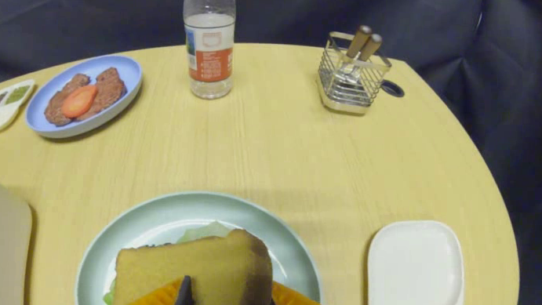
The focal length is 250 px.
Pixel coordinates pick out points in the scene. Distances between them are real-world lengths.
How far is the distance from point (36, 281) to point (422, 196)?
0.464 meters

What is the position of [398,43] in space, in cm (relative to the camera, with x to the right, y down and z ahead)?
(42.6, -40.5, 65.9)

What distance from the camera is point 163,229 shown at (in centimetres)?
20.2

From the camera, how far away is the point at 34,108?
0.263 metres

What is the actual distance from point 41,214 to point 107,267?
0.126 metres

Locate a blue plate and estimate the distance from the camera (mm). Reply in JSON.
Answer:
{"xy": [123, 98], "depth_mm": 290}

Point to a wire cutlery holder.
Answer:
[351, 79]

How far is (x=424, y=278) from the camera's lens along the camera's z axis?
0.199m

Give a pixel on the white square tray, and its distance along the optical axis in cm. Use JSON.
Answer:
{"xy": [415, 274], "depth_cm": 20.2}

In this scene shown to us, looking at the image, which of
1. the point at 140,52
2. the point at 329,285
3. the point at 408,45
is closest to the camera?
the point at 329,285

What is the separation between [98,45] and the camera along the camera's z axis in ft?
1.564

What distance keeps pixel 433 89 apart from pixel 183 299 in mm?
1059

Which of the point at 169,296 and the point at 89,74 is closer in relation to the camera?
the point at 169,296

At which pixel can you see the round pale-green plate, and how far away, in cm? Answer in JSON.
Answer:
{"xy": [127, 230], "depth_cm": 18.7}

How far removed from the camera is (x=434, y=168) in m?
0.329

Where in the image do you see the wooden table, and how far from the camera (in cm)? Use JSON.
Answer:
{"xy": [268, 145], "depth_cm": 30.9}

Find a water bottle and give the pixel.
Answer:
(210,31)

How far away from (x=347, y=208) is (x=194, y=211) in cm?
15.9

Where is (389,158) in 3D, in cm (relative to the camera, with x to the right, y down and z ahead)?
(16.7, 0.6, 32.6)

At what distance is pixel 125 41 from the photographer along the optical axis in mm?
503

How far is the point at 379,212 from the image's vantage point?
0.259 m

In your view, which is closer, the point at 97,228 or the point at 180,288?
the point at 180,288

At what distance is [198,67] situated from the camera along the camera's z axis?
0.307 metres
